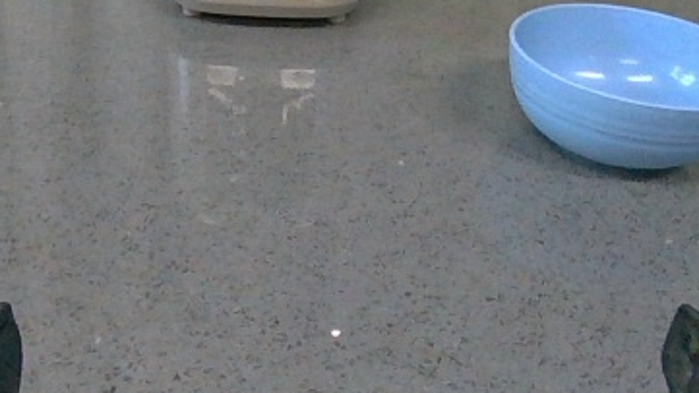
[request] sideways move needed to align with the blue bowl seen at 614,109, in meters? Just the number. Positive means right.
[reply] 0.160
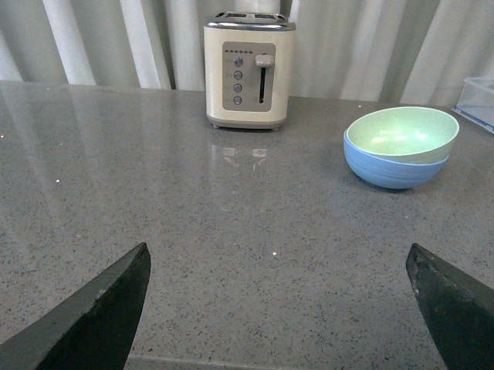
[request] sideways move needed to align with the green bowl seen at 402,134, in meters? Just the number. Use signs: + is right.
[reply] 0.226
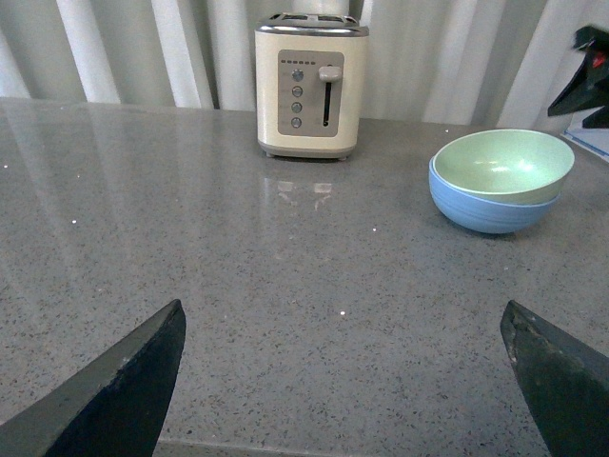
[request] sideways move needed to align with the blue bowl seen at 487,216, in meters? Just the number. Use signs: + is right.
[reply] 0.174
